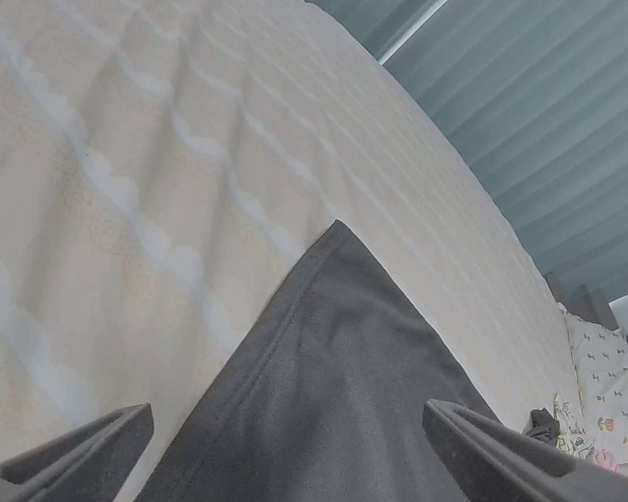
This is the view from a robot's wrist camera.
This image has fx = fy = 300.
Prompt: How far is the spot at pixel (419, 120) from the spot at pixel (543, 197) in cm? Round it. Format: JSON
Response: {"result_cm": 94}

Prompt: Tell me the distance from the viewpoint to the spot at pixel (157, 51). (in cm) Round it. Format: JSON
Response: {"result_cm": 21}

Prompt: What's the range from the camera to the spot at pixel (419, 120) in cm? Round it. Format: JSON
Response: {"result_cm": 80}

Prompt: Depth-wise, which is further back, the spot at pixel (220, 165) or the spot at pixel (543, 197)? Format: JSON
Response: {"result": "spot at pixel (543, 197)"}

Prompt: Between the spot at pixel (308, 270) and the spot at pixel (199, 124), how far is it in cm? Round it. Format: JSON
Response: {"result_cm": 13}

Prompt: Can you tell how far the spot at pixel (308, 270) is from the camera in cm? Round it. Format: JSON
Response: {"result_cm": 19}

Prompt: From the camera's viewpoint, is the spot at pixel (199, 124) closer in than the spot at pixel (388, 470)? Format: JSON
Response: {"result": false}

